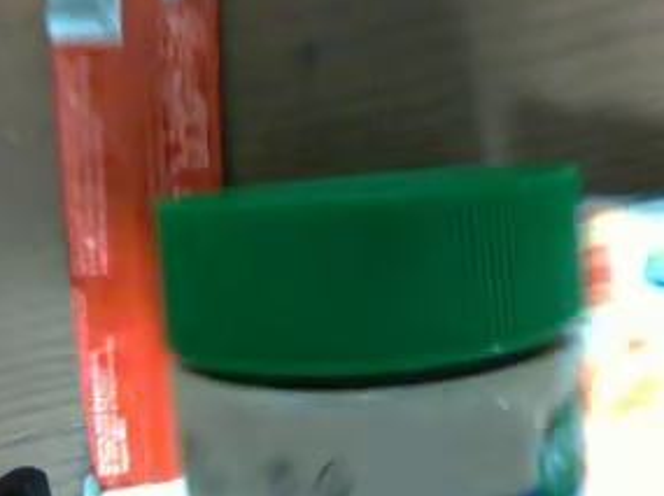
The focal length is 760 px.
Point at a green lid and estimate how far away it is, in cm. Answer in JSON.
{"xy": [397, 273], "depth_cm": 9.2}
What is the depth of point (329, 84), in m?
0.15
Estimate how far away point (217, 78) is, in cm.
14.5
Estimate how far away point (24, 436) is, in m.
0.15
